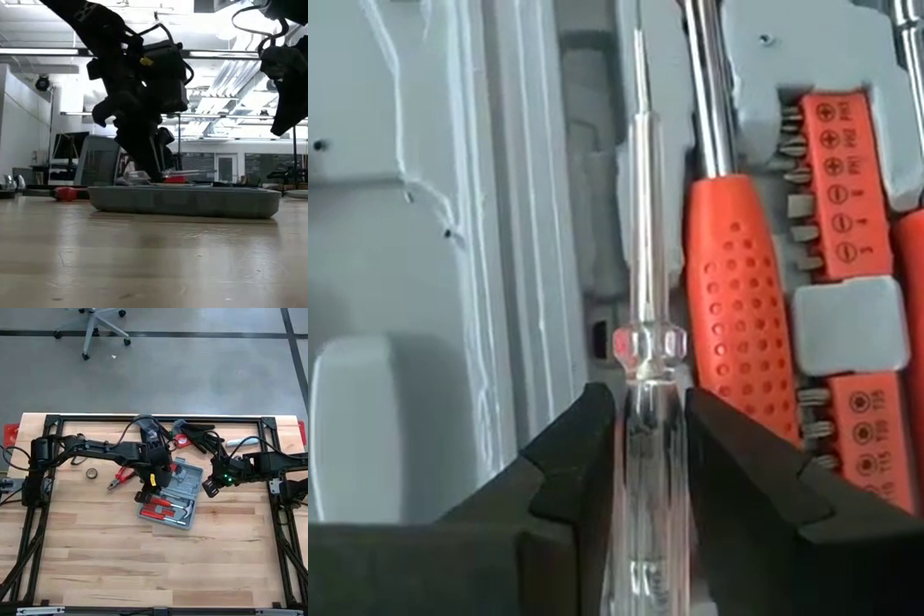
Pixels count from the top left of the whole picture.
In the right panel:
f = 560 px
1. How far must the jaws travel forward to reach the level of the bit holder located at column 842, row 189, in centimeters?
4.6 centimeters.
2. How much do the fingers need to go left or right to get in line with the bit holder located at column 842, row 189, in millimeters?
50 millimeters right.
